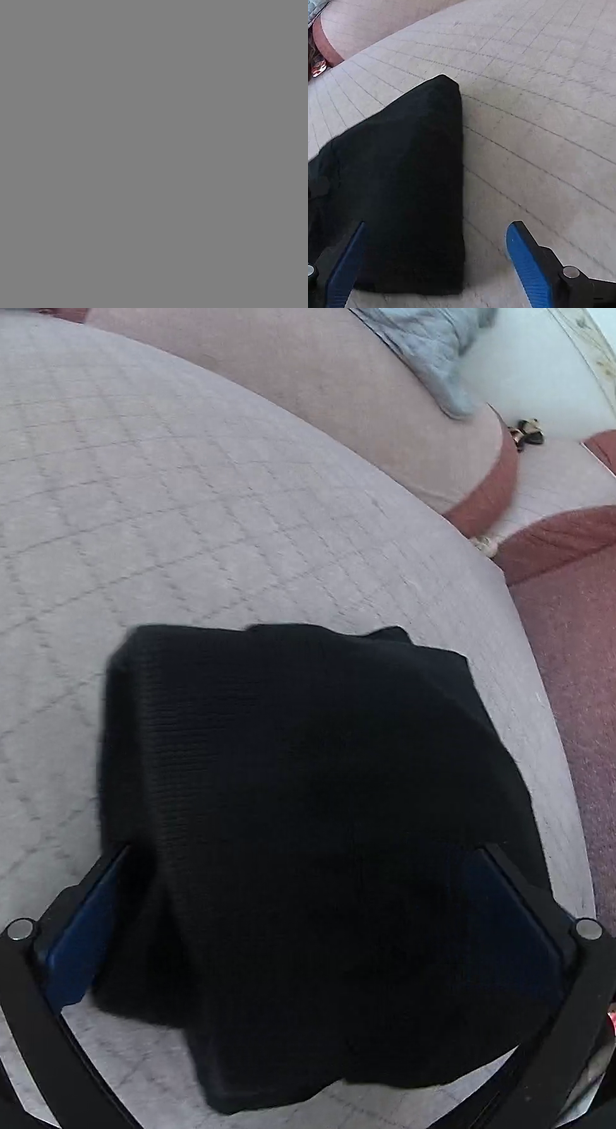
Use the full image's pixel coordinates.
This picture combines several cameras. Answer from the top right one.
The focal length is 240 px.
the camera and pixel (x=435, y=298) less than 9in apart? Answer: yes
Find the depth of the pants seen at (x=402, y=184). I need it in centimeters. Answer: 17.7cm
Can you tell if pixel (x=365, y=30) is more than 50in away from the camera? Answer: no
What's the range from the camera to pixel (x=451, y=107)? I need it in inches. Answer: 9.0in
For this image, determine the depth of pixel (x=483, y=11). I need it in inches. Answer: 15.5in
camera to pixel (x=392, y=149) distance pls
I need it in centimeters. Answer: 19.8cm
